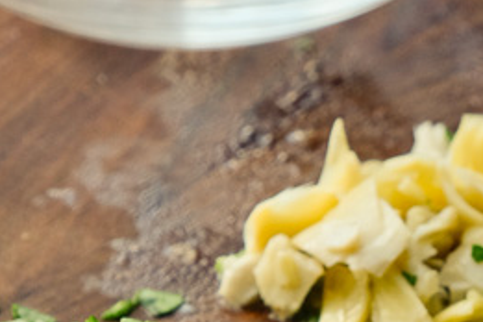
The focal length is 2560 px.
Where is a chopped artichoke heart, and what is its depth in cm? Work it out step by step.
Location: (358, 234)
Opposite edges: (297, 243), (406, 226)
Size in the image = sqrt((406 - 297)**2 + (243 - 226)**2) = 110 px
Physical size ~ 2.9 cm
Distance from the camera = focal length * physical size / size in the image = 2560 * 2.9 / 110 = 67.5 cm
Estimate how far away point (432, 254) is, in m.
0.681
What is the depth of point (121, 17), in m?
0.742
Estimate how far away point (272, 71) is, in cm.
76.4
